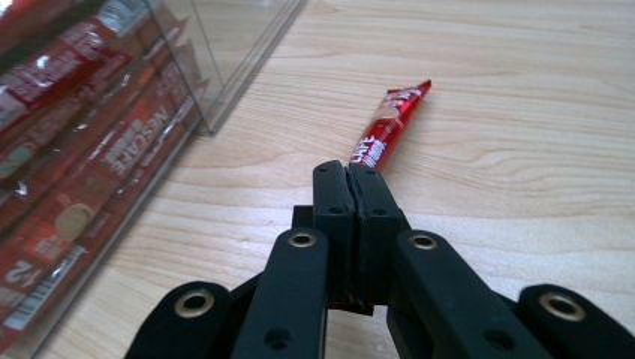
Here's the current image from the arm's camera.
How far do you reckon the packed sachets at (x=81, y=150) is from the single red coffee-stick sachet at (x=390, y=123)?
5.1 in

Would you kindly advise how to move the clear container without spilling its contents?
Keep it upright and level.

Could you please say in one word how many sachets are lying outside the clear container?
One

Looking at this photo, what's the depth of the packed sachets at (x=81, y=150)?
4.8 in

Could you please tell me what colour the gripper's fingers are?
The gripper's fingers are black.

